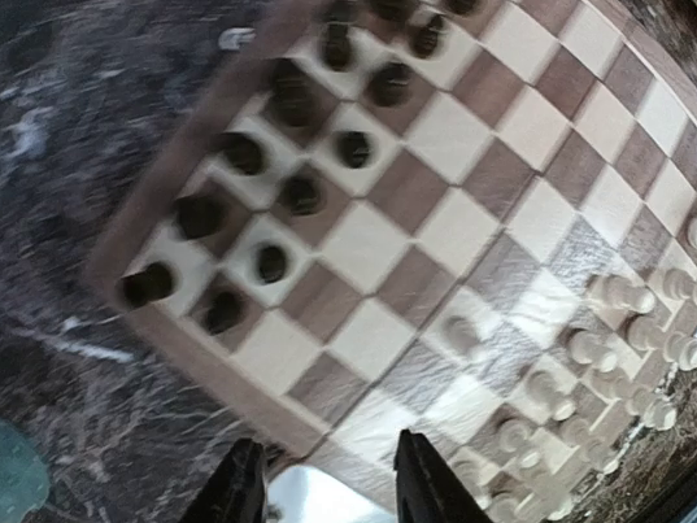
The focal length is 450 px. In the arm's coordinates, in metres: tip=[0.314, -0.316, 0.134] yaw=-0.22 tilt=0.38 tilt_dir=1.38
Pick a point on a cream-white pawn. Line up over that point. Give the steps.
Cream-white pawn: at (679, 348)
Where the gripper would land: (332, 332)
Offset right in the picture ≈ 0.157 m
Offset up in the picture ≈ -0.009 m
Picture right, in the arm's axes = (cos(yaw), sin(yaw)) = (cos(-0.22), sin(-0.22)) = (0.976, -0.218)
Picture up, in the arm's axes = (-sin(yaw), cos(yaw)) = (0.218, 0.976)
Move = offset right · picture right + offset up · picture up = 0.157 · (0.976, -0.218) + (-0.009) · (0.218, 0.976) = (0.151, -0.043) m
Goal = tip + move = (0.314, -0.316) + (0.151, -0.043) = (0.465, -0.359) m
Length of the move = √(0.151² + (-0.043)²) = 0.157 m
Lined up before the move (within 0.02 m)? 0.157 ≥ 0.02, so no
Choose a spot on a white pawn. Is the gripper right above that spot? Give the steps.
White pawn: at (587, 348)
Where the gripper would land: (332, 332)
Offset right in the picture ≈ 0.121 m
Offset up in the picture ≈ -0.012 m
Picture right, in the arm's axes = (cos(yaw), sin(yaw)) = (cos(-0.22), sin(-0.22)) = (0.976, -0.218)
Picture up, in the arm's axes = (-sin(yaw), cos(yaw)) = (0.218, 0.976)
Move = offset right · picture right + offset up · picture up = 0.121 · (0.976, -0.218) + (-0.012) · (0.218, 0.976) = (0.115, -0.038) m
Goal = tip + move = (0.314, -0.316) + (0.115, -0.038) = (0.429, -0.354) m
Length of the move = √(0.115² + (-0.038)²) = 0.121 m
Lined up (within 0.02 m)? 0.121 ≥ 0.02, so no
